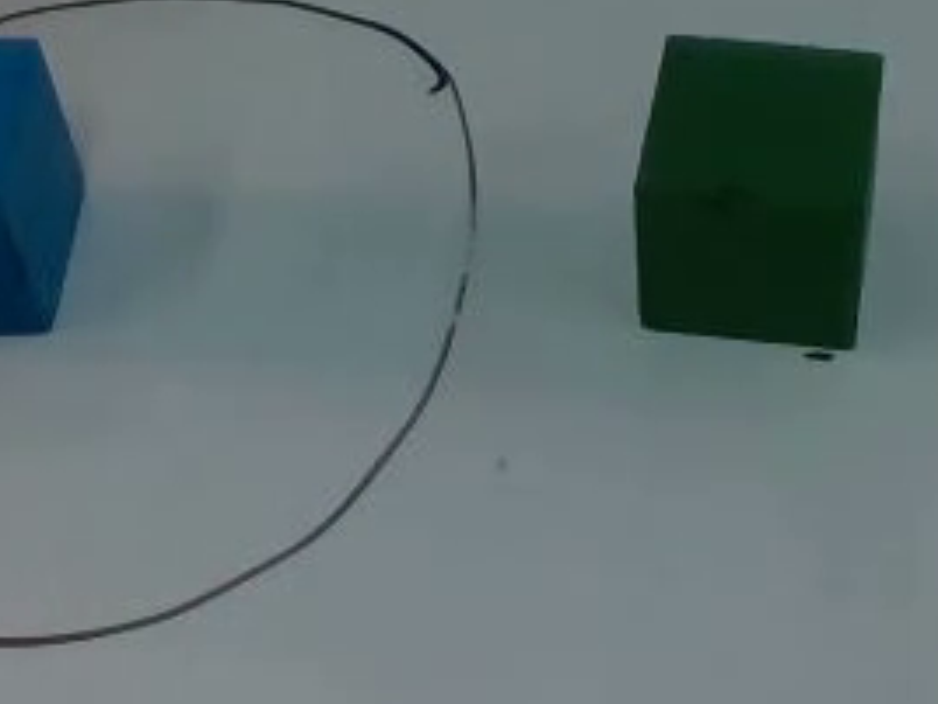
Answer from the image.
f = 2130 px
### width check, the green cube near (761, 187) vs 100 millimeters: is it wider
(Y/N)
N.

